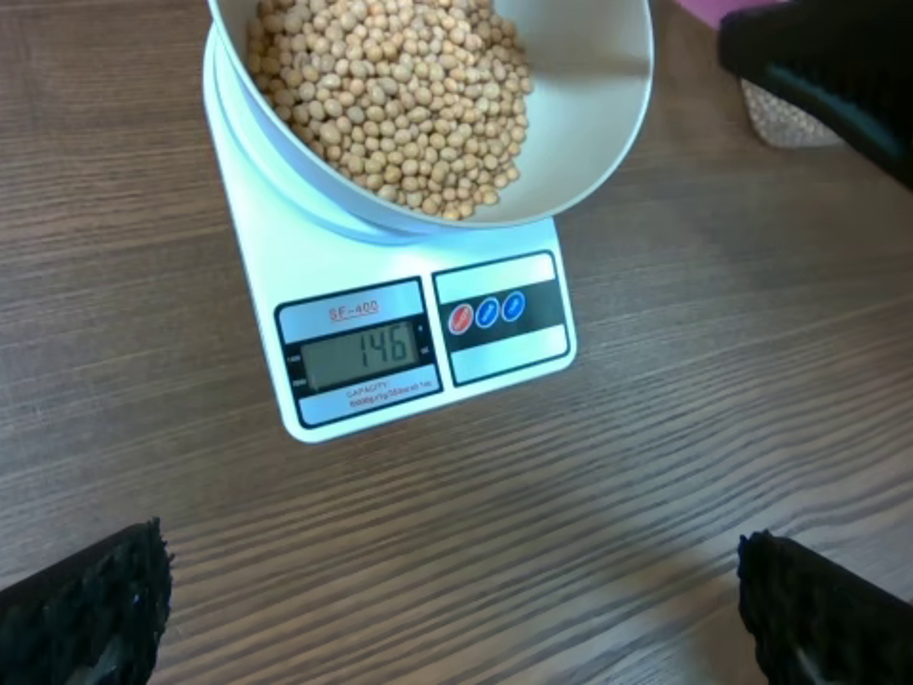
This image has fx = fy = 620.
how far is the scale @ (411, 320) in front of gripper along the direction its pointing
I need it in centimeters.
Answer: 19.0 cm
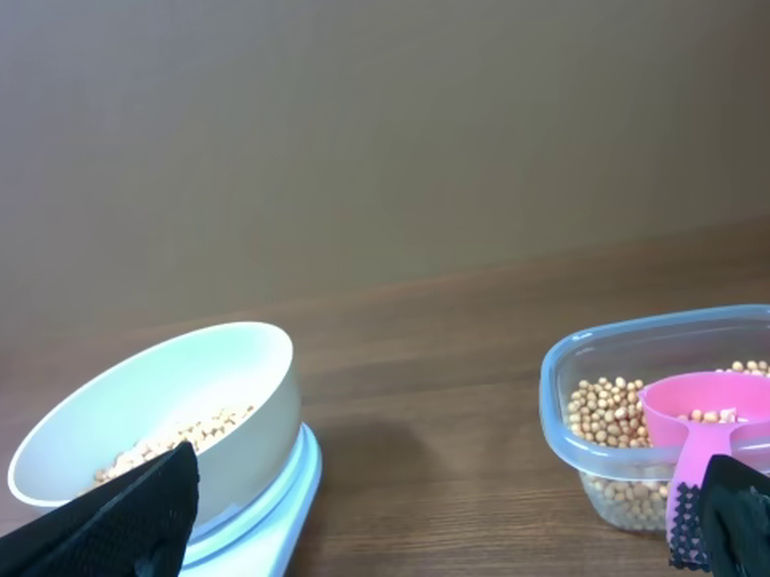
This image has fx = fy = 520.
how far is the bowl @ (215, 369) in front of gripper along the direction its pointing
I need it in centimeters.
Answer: 26.1 cm
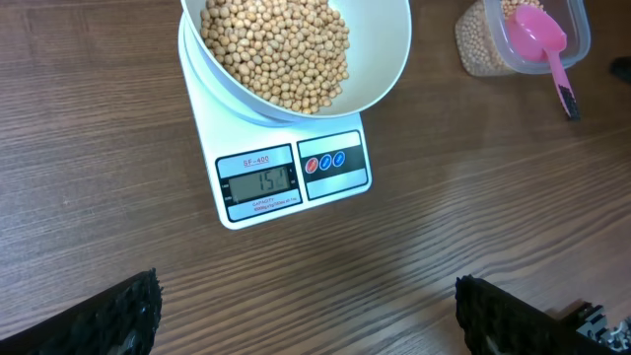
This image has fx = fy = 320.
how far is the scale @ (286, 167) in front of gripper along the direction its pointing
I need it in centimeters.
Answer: 19.0 cm
